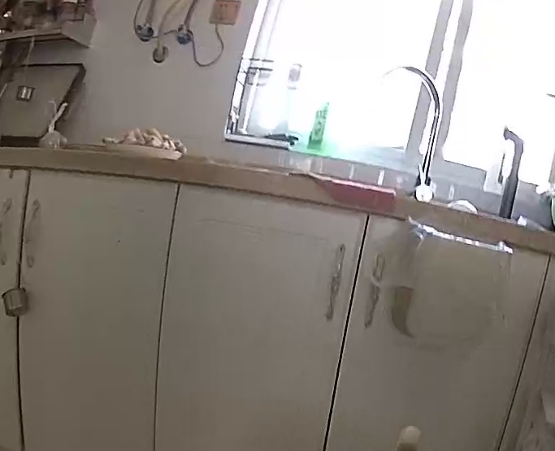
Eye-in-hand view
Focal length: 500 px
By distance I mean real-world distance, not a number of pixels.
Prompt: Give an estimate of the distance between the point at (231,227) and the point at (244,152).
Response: around 59.8 cm

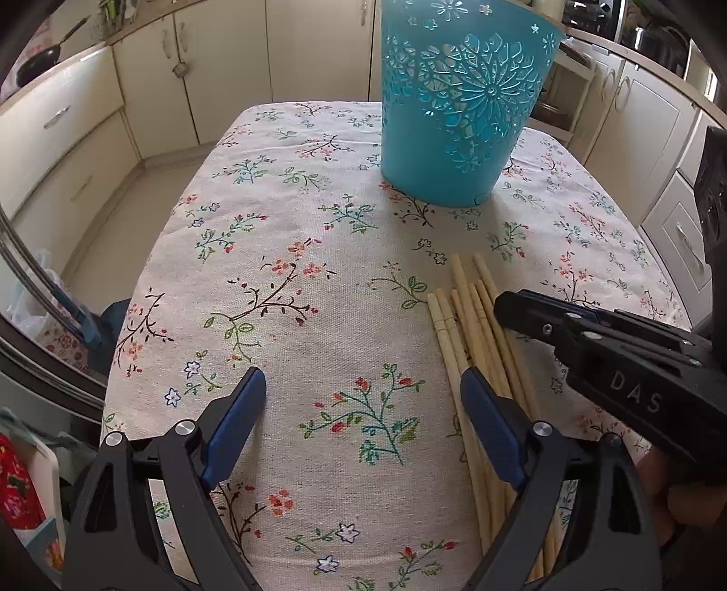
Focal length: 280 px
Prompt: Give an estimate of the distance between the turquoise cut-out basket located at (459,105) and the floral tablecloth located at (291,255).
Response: around 13.5 cm

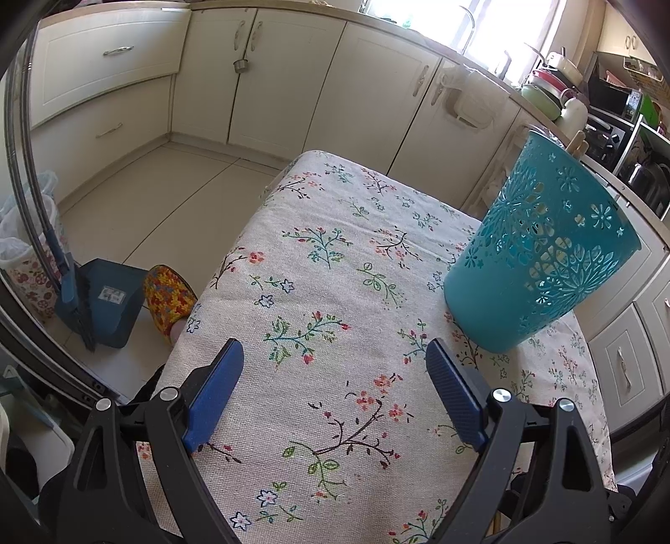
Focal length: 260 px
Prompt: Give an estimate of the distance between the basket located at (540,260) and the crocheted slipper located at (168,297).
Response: around 54.9 cm

